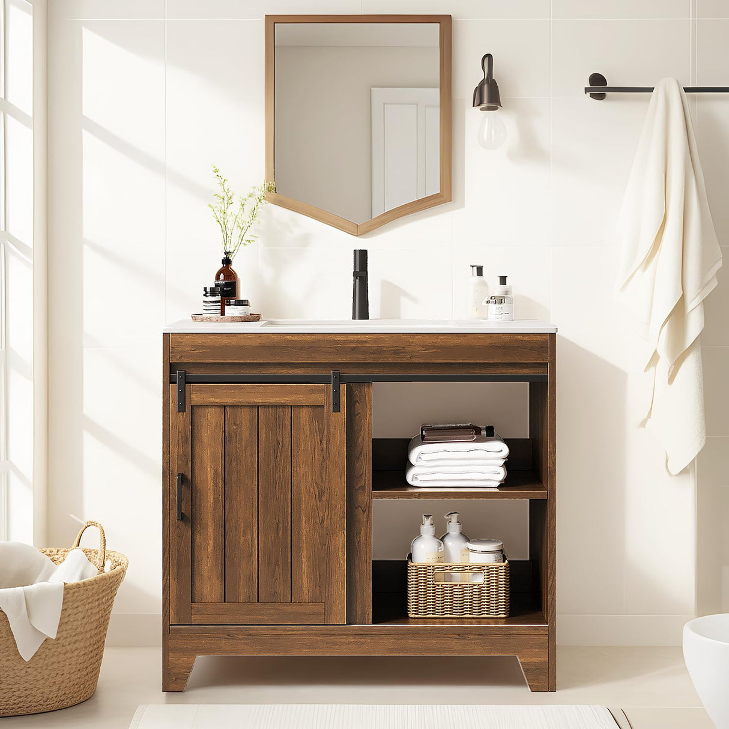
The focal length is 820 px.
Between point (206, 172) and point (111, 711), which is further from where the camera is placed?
point (206, 172)

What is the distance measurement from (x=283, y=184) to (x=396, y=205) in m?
0.35

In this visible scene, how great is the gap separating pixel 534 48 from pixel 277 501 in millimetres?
1567

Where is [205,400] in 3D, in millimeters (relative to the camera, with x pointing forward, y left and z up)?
(2121, 414, -93)

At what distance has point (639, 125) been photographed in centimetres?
251

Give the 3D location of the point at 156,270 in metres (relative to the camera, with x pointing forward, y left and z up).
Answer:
(2.54, 0.65, 0.29)

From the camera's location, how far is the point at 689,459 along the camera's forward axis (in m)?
2.43

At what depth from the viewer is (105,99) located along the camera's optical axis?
2512 millimetres

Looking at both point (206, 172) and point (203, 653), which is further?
point (206, 172)

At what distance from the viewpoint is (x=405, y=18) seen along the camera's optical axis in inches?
97.4

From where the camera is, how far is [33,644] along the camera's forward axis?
1942mm

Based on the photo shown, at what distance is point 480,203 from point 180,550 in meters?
1.36

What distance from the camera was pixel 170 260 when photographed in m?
2.54

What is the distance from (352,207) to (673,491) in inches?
52.6

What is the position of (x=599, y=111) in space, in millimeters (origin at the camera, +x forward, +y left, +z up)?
(2514, -723, 779)

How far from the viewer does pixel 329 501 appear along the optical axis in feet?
7.00

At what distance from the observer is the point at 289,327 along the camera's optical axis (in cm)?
211

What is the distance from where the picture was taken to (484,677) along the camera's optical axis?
2291 mm

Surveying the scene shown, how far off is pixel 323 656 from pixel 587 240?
1493 millimetres

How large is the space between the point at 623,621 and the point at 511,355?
104 cm

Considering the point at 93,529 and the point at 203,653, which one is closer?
the point at 203,653
